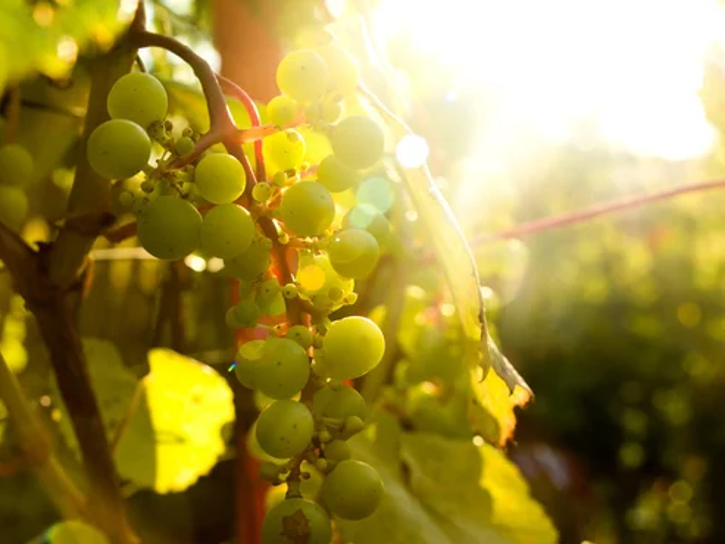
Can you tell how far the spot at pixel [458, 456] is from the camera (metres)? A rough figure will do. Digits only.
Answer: 0.40
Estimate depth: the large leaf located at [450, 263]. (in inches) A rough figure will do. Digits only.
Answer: 11
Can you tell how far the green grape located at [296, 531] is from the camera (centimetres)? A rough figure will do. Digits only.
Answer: 24
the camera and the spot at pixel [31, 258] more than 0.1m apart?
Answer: Yep
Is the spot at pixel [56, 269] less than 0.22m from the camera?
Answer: Nope
